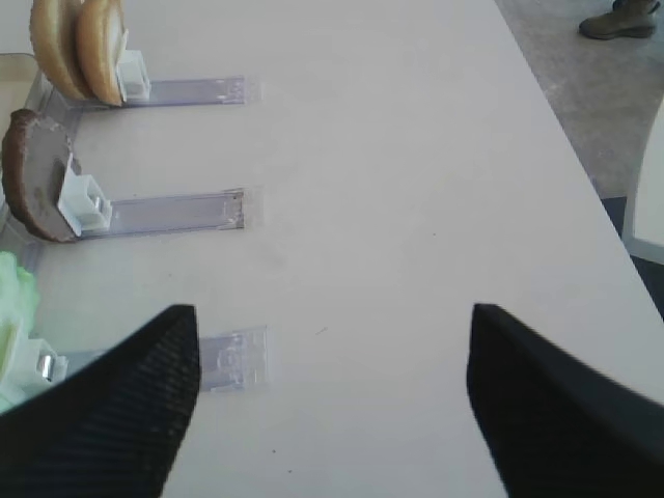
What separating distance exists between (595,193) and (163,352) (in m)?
0.405

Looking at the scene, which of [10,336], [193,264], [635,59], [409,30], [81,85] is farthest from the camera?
[635,59]

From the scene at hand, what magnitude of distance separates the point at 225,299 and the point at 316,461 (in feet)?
0.404

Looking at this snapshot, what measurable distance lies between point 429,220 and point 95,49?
0.958 feet

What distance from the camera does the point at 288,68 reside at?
1.672 feet

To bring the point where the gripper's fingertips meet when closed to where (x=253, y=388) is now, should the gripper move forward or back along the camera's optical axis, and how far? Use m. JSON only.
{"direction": "forward", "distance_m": 0.193}

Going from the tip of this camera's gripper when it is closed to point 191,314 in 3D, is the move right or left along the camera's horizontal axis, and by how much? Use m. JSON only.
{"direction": "left", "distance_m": 0.032}

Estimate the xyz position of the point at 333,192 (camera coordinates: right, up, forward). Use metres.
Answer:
(-0.001, 0.033, 0.413)

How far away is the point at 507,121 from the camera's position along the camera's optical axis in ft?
1.532

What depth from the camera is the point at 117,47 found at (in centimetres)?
42.7

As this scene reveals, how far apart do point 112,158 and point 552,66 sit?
6.638 feet

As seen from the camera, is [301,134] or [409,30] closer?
[301,134]

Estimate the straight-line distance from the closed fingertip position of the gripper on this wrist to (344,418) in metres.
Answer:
0.203

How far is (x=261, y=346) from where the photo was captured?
1.091 feet

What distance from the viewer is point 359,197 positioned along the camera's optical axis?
1.346 ft

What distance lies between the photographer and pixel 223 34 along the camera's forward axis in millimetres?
542

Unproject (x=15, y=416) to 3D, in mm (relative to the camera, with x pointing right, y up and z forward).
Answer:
(-45, -26, 72)

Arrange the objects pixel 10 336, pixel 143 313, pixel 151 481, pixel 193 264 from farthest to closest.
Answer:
pixel 193 264 → pixel 143 313 → pixel 10 336 → pixel 151 481

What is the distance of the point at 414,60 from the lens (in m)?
0.522

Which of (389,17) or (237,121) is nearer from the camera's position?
(237,121)

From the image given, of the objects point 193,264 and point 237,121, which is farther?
point 237,121

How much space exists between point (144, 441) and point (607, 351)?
1.071ft

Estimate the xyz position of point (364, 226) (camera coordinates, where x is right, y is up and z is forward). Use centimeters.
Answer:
(2.3, 0.4, 39.3)

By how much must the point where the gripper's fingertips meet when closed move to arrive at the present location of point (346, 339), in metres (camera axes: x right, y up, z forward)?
(0.008, -0.046, 0.214)

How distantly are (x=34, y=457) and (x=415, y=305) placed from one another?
12.11 inches

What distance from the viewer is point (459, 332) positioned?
1.119ft

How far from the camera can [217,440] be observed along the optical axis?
297 millimetres
